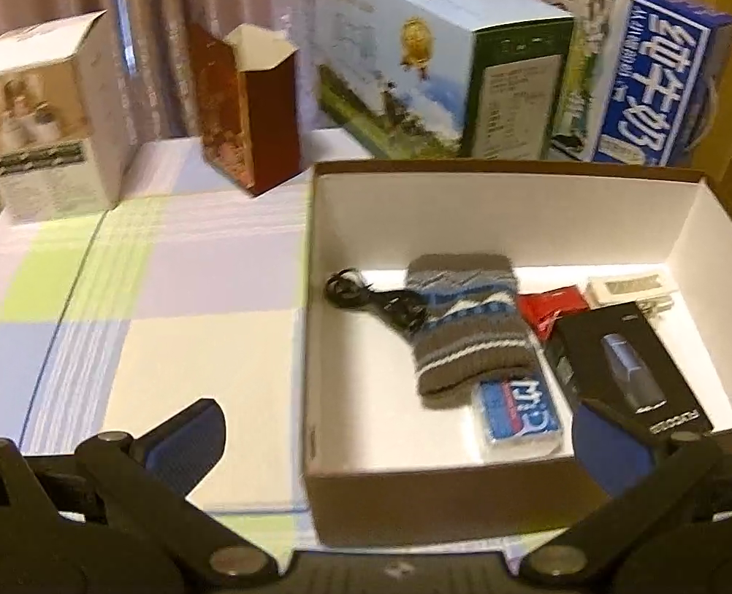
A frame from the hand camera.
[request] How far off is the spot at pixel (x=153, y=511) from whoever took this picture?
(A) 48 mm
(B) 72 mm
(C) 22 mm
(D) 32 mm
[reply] (B) 72 mm
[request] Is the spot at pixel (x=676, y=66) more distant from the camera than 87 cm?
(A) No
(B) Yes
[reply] (A) No
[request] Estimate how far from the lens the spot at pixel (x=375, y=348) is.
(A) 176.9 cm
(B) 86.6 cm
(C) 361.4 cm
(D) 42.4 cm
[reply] (D) 42.4 cm
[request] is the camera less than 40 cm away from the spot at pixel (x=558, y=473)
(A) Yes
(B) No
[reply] (A) Yes
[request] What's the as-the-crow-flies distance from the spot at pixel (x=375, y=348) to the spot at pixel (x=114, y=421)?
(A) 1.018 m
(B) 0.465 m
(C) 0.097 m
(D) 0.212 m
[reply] (D) 0.212 m
